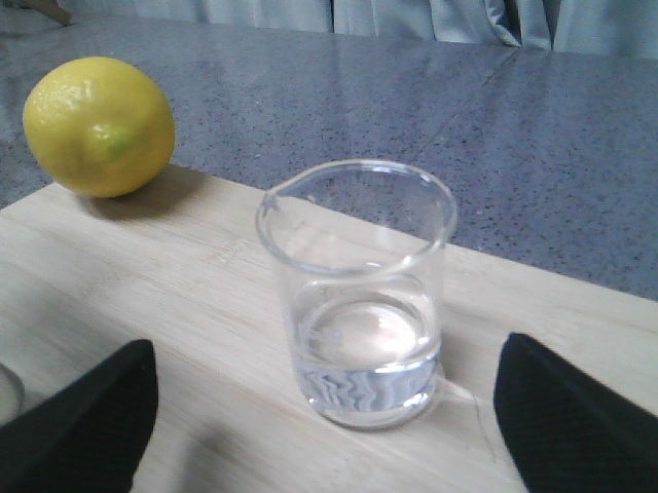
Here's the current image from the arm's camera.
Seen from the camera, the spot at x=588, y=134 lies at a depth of 0.314m.
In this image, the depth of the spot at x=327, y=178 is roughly 0.157m.
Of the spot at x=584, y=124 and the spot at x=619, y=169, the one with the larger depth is the spot at x=584, y=124.
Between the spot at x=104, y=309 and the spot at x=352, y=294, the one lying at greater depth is the spot at x=104, y=309.
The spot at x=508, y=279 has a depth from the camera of 0.183m.
